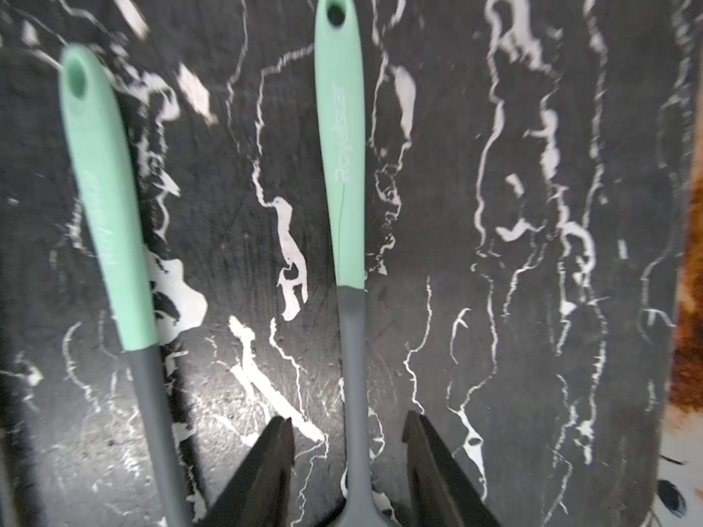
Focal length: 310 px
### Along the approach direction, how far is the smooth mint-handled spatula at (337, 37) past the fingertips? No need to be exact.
Roughly 8 centimetres.

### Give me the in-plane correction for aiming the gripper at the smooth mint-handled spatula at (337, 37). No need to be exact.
Left 1 centimetre, up 11 centimetres.

